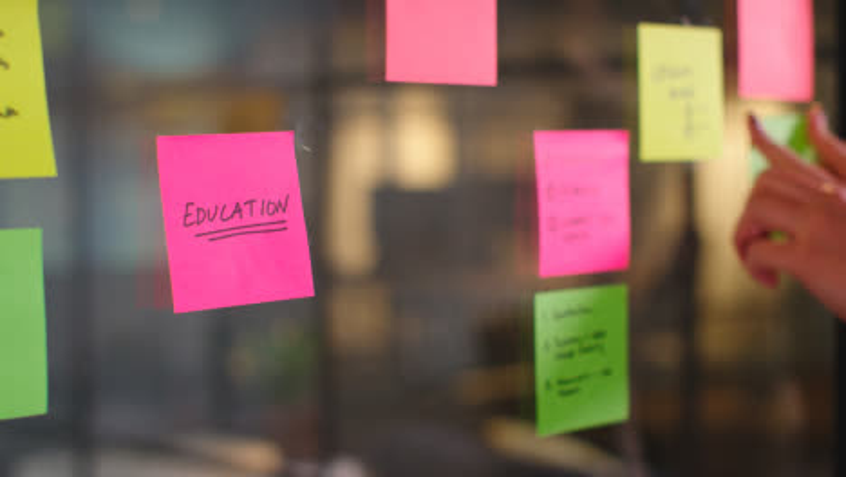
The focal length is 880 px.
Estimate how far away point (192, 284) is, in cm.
38.1
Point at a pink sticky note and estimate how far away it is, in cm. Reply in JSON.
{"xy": [234, 219], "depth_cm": 38.6}
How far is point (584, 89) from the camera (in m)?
0.49
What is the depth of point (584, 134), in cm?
46.6
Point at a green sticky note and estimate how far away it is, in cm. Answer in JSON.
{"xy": [581, 358], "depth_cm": 47.0}
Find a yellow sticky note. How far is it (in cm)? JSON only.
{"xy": [680, 93], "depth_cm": 48.6}
